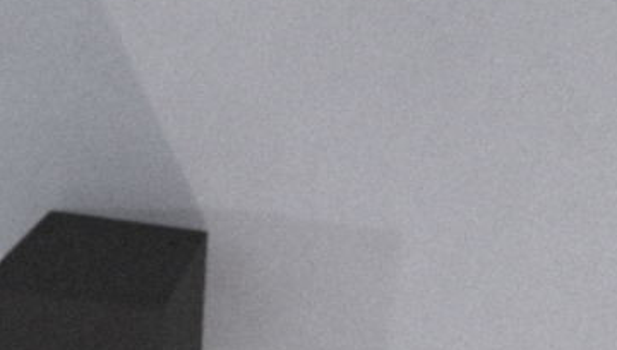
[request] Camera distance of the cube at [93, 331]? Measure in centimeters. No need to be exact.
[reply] 21 centimeters.
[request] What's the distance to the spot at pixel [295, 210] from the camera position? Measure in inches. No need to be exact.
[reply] 9 inches.
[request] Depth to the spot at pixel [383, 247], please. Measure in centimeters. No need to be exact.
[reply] 23 centimeters.
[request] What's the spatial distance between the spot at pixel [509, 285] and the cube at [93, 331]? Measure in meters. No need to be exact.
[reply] 0.11 meters.
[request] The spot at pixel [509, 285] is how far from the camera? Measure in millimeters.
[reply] 233 millimeters.
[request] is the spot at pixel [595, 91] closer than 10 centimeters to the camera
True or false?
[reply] False.
